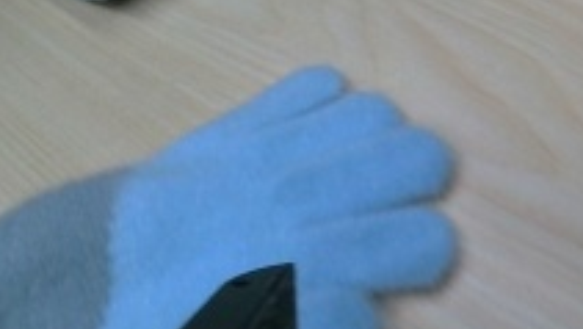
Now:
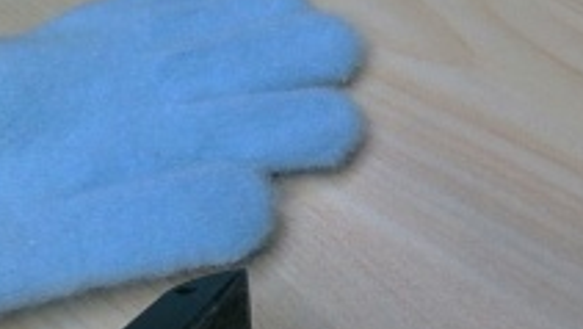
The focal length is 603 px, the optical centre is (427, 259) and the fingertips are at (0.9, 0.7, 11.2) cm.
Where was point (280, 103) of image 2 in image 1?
[381, 226]
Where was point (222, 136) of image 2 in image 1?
[332, 262]
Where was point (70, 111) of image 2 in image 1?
[198, 241]
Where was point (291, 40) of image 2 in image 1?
[387, 158]
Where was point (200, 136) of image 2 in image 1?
[312, 262]
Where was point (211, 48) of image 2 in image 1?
[316, 171]
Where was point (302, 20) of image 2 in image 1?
[396, 136]
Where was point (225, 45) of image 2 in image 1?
[328, 167]
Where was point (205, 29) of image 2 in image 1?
[309, 150]
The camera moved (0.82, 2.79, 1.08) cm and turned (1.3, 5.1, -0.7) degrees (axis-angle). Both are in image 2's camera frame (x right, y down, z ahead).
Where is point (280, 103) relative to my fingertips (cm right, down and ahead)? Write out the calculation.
In image 1: (381, 226)
Lens distortion: small
With the camera's turn undone = (381, 226) rotated by (-1.3, -5.1, 0.7) degrees = (327, 239)
Disparity in y = 239 - 103 = 136 px
Pixels from centre = 239 - 259 = -20 px
Depth = (focal length * move down - pixels from centre * move ahead) / disparity = (603 * 2.79 - (-20) * 1.08) / 136 = (1682.37 - (-21.6)) / 136 = 1703.97 / 136 = 12.5 cm
Right of the camera = (x - centre x) * depth / focal length = (280 - 427) * 12.5 / 603 = -3.0 cm
Down from the camera = (y - centre y) * depth / focal length = (103 - 259) * 12.5 / 603 = -3.2 cm
Offset = (right, down, depth) - fingertips = (-3.0, -3.2, 12.5) - (0.9, 0.7, 11.2) = (-3.9, -3.9, 1.3) cm
Would closing now pinch that exact spot? no
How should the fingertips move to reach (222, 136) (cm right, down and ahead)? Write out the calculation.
In image 1: (332, 262)
Lens distortion: small
With the camera's turn undone = (332, 262) rotated by (-1.3, -5.1, 0.7) degrees = (276, 274)
Disparity in y = 274 - 136 = 138 px
Pixels from centre = 274 - 259 = 15 px
Depth = (focal length * move down - pixels from centre * move ahead) / disparity = (603 * 2.79 - 15 * 1.08) / 138 = (1682.37 - 16.2) / 138 = 1666.17 / 138 = 12.1 cm
Right of the camera = (x - centre x) * depth / focal length = (222 - 427) * 12.1 / 603 = -4.1 cm
Down from the camera = (y - centre y) * depth / focal length = (136 - 259) * 12.1 / 603 = -2.5 cm
Offset = (right, down, depth) - fingertips = (-4.1, -2.5, 12.1) - (0.9, 0.7, 11.2) = (-5.0, -3.2, 0.9) cm
Would closing now pinch that exact spot? no
